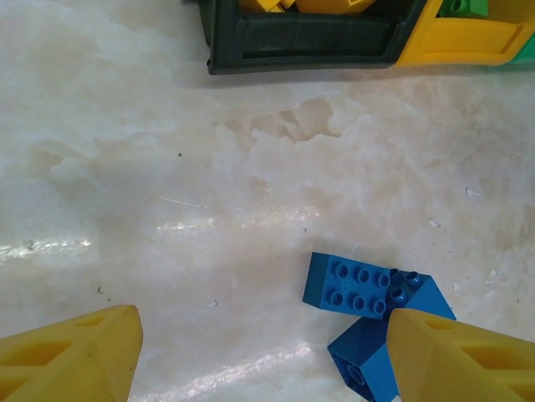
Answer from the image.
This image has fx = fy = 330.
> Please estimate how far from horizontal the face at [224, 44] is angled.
around 51°
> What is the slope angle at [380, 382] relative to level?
around 2°
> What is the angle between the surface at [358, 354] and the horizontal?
around 89°
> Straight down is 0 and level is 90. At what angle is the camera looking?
around 24°
